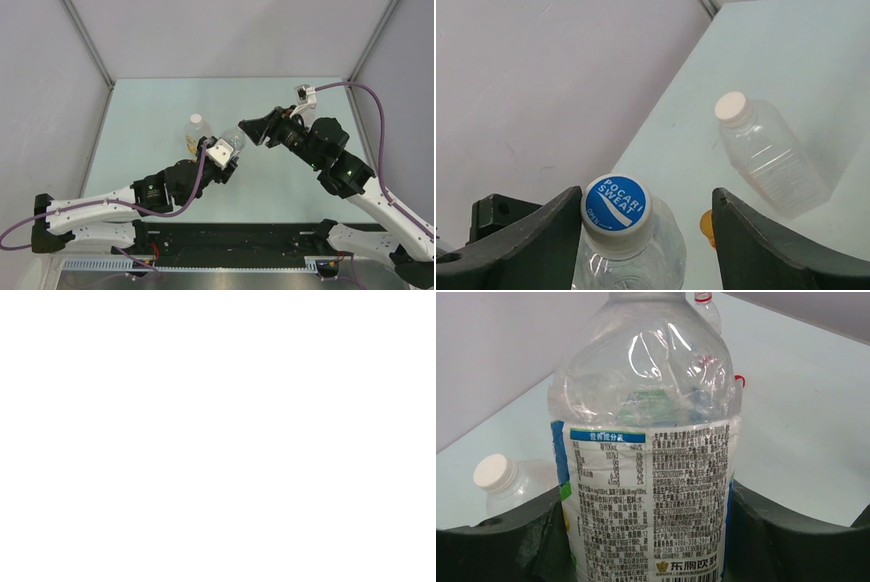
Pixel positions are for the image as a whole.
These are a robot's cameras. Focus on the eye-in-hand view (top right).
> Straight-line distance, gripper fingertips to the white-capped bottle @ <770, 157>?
About 295 mm
